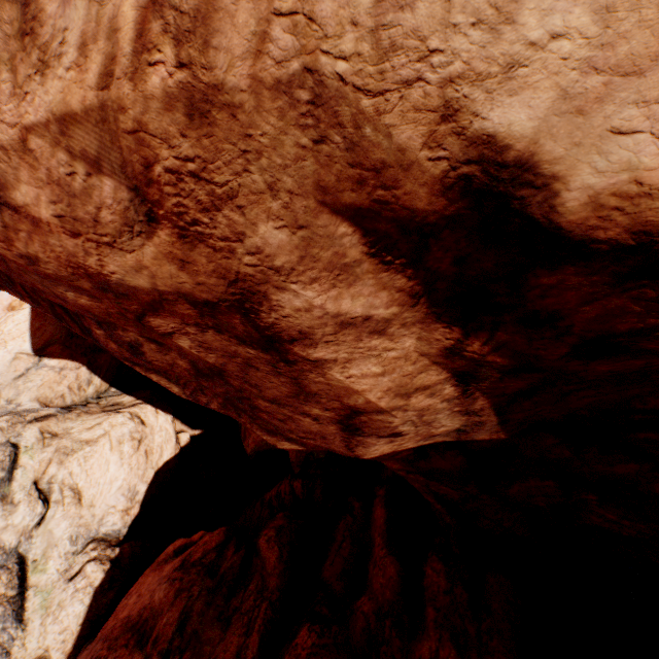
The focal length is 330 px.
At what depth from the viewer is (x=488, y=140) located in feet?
4.58

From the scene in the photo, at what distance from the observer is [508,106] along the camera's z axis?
131cm

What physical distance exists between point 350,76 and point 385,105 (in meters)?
0.18

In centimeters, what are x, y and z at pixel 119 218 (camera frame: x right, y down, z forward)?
(-125, -66, 197)

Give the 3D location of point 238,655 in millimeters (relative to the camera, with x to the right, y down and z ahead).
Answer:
(-1660, 5938, 6004)

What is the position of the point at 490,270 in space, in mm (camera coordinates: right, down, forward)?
(927, -341, 1896)

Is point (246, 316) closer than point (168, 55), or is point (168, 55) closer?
point (168, 55)

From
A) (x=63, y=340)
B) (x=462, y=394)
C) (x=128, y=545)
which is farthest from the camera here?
(x=63, y=340)

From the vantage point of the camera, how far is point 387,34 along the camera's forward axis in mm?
1261

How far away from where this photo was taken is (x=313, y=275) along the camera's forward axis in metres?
2.09

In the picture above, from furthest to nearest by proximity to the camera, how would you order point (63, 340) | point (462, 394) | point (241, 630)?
point (63, 340) → point (241, 630) → point (462, 394)

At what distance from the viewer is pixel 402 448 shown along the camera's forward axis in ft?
14.5

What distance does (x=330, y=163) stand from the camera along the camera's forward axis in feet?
5.25

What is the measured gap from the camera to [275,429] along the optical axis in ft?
16.9

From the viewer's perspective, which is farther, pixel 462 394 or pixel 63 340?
pixel 63 340

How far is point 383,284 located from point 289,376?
4.59ft

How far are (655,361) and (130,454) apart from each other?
12528 mm

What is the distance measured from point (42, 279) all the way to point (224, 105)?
7.81 feet

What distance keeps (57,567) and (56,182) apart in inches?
440

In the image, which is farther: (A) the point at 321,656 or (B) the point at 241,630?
(B) the point at 241,630

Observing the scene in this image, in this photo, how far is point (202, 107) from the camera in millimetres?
1458

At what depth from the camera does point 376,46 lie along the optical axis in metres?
1.27

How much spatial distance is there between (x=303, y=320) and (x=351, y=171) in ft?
3.60
